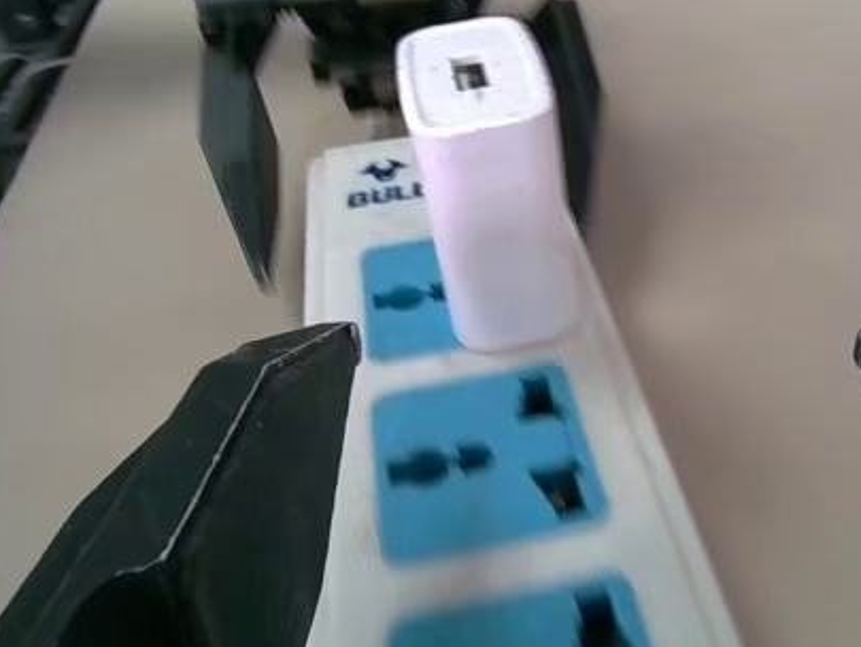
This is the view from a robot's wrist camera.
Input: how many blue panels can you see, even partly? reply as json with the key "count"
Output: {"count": 3}
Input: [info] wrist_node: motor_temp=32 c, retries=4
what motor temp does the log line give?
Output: 32 c
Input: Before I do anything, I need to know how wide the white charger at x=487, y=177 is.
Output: 25 millimeters
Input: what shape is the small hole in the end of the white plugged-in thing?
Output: roughly square
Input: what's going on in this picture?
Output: a black gripper is reaching over a power strip with a white charger plugged into it, on a pale surface.
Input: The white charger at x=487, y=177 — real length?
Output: 62 millimeters
